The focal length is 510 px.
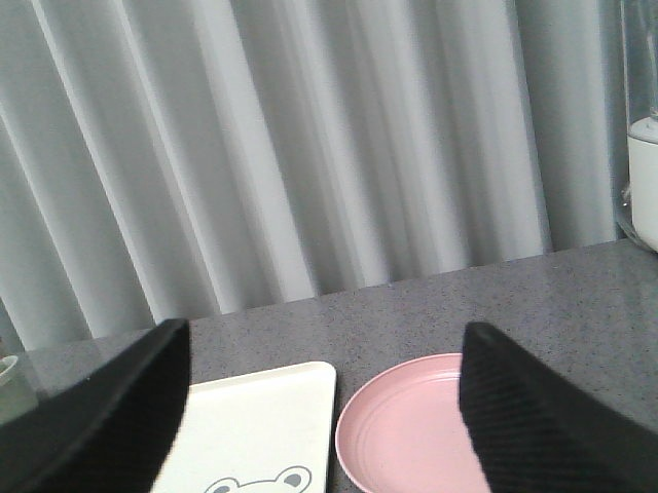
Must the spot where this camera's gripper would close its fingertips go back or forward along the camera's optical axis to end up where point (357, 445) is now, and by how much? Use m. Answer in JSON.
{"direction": "forward", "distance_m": 0.345}

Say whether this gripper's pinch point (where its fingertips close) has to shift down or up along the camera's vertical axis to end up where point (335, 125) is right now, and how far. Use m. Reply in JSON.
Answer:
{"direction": "up", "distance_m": 0.183}

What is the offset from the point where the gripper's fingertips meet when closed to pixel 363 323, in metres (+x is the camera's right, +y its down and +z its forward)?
(0.047, 0.099, 0.595)

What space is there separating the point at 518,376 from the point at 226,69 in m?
0.723

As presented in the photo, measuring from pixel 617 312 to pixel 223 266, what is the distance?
0.570 m

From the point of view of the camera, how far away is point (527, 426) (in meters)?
0.088

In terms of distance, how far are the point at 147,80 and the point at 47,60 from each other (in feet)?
0.578

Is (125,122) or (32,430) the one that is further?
(125,122)

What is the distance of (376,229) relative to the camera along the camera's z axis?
80.3cm

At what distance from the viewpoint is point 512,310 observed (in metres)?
0.643

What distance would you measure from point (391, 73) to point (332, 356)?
1.308ft

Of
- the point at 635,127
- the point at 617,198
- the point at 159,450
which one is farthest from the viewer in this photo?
the point at 617,198

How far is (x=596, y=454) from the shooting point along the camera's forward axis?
69 mm

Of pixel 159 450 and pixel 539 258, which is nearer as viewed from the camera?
pixel 159 450

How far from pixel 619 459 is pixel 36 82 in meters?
0.923

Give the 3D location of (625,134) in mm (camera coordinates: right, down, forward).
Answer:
(418, -137, 731)

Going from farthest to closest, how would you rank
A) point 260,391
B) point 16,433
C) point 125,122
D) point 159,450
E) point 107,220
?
point 107,220
point 125,122
point 260,391
point 159,450
point 16,433

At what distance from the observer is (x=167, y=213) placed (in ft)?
2.816

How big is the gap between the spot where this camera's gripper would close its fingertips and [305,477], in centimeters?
38.3

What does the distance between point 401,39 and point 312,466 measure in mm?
542

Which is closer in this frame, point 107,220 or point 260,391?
point 260,391

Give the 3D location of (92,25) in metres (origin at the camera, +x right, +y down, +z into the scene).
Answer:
(-0.350, -0.303, 0.759)

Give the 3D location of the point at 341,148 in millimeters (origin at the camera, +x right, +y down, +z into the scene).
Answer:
(18, -122, 758)

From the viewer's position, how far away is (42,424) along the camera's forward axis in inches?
2.90

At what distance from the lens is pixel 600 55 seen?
699mm

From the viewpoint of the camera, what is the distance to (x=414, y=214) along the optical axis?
2.629 ft

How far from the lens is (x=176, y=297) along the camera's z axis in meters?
0.899
